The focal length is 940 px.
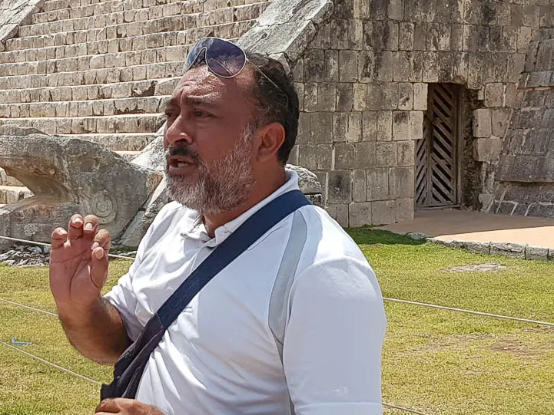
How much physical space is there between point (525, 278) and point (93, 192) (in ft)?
12.3

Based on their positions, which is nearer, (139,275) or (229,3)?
(139,275)

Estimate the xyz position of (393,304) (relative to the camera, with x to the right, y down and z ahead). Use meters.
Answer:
(0.82, 0.68, 6.63)

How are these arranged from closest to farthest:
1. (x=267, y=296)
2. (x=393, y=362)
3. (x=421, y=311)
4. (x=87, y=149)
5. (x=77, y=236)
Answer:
(x=267, y=296) < (x=77, y=236) < (x=393, y=362) < (x=421, y=311) < (x=87, y=149)

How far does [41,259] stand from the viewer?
8.17 metres

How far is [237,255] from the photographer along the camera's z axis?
178cm

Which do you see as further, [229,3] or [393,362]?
[229,3]

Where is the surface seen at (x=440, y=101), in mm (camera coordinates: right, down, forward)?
(2082, -1351, 12072)

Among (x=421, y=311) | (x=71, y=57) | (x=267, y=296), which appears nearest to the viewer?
(x=267, y=296)

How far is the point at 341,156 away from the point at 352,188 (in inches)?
15.4

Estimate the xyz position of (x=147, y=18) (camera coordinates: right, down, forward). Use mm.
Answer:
(-1803, -2636, 12994)

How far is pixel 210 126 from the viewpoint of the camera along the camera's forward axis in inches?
74.0

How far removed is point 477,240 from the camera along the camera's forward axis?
911cm

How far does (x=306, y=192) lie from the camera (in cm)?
825

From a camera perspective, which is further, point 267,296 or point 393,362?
point 393,362

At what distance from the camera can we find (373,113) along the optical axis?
10379mm

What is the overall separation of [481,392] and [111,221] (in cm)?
464

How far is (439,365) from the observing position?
5093 mm

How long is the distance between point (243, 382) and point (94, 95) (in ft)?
34.7

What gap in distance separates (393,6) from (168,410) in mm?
9037

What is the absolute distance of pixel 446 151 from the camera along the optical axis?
12249mm

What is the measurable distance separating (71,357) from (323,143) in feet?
17.1

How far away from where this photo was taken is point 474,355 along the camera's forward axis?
17.5 ft
